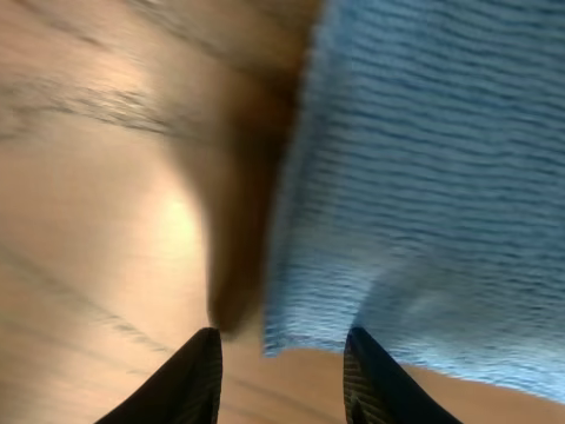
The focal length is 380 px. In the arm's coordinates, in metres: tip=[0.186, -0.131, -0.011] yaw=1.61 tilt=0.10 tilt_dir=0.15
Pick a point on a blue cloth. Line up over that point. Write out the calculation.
Blue cloth: pixel (463, 231)
Going straight down, the gripper lands at: (276, 343)
Error right in the picture ≈ 0.038 m
Error up in the picture ≈ 0.035 m
Picture right, in the arm's axes = (cos(yaw), sin(yaw)) = (cos(1.61), sin(1.61)) = (-0.039, 0.999)
Picture up, in the arm's axes = (-sin(yaw), cos(yaw)) = (-0.999, -0.039)
Move = error right * picture right + error up * picture up = 0.038 * (-0.039, 0.999) + 0.035 * (-0.999, -0.039) = (-0.036, 0.037) m
Goal = tip + move = (0.186, -0.131) + (-0.036, 0.037) = (0.150, -0.094) m
Distance to move = sqrt((-0.036)^2 + 0.037^2) = 0.052 m
Lined up already (within 0.02 m)? 0.052 >= 0.02, so no
